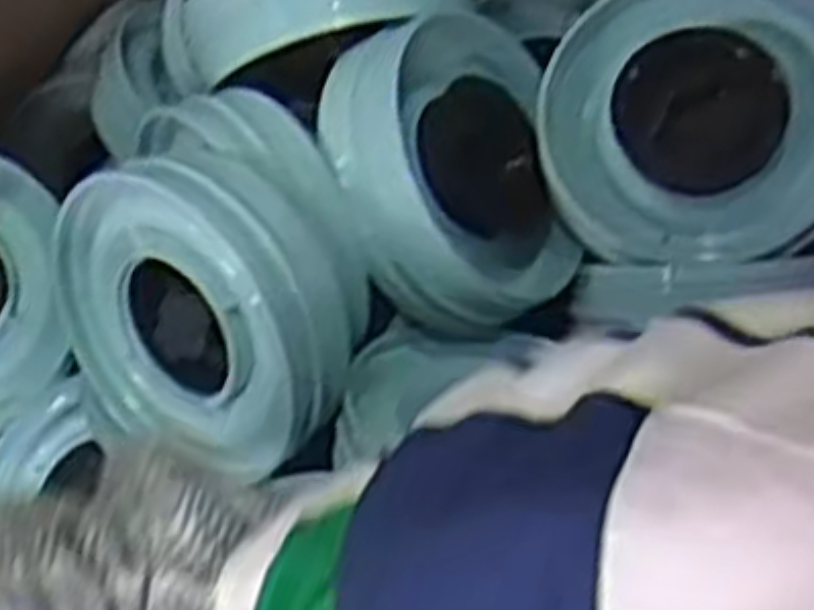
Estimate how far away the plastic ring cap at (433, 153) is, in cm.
63.3
